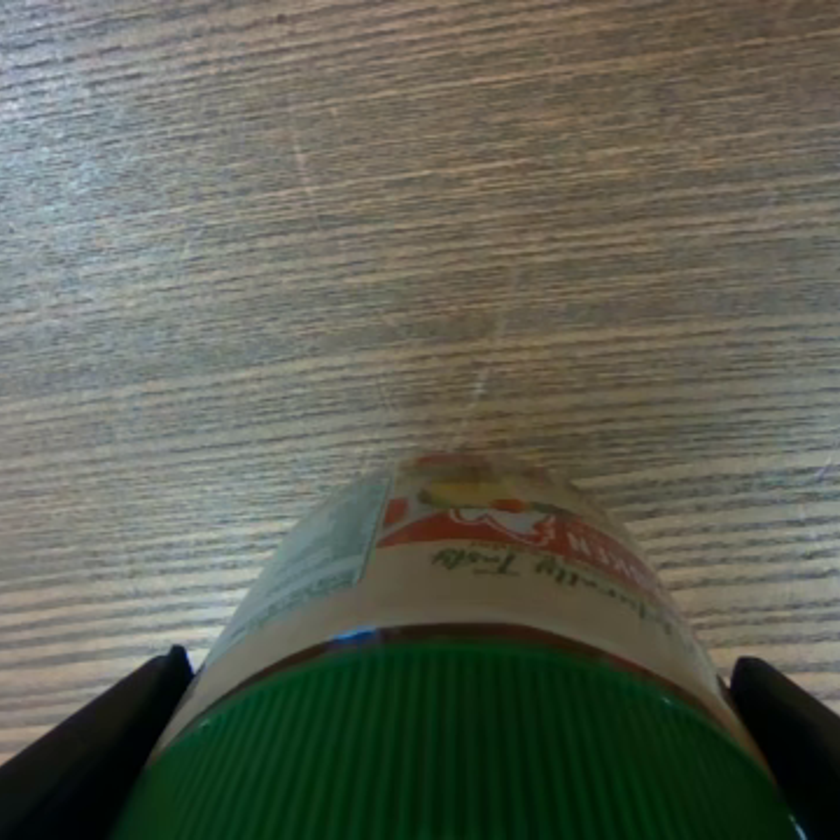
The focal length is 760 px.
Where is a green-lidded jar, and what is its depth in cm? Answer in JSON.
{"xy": [456, 689], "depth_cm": 6.3}
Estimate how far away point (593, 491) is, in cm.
15.9
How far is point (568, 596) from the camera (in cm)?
7.6
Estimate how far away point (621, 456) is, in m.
0.16
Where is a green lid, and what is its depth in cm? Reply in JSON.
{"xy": [409, 738], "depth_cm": 5.9}
